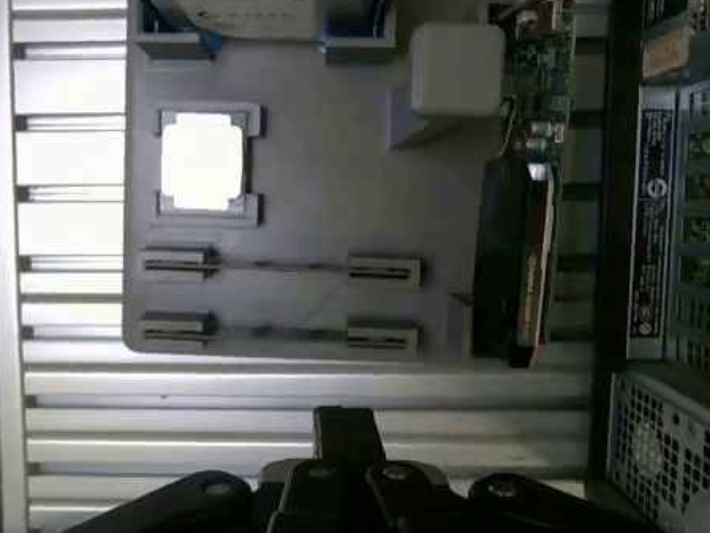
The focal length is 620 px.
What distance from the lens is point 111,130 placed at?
13.10 inches

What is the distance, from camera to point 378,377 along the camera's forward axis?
0.358 meters

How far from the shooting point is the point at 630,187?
334mm

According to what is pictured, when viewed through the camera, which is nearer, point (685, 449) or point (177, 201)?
point (685, 449)

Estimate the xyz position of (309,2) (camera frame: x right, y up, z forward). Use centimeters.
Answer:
(-2.0, 11.4, 26.2)

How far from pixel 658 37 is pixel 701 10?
0.101 feet

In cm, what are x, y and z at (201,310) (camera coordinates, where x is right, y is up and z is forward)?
(-8.5, -2.4, 33.9)

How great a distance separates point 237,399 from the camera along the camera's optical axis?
14.07 inches

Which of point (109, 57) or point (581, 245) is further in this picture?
point (581, 245)

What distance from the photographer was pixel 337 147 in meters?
0.332

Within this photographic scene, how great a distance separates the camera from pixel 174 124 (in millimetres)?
318

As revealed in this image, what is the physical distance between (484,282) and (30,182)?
25.2 centimetres

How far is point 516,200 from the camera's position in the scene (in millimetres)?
276

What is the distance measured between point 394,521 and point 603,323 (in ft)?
0.939

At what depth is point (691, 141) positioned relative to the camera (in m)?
0.317

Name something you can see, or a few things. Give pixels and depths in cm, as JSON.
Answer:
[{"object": "ribbed aluminium table", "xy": [313, 383], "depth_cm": 35.6}]

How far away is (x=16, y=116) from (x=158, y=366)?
0.538 ft

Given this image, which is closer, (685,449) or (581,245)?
(685,449)
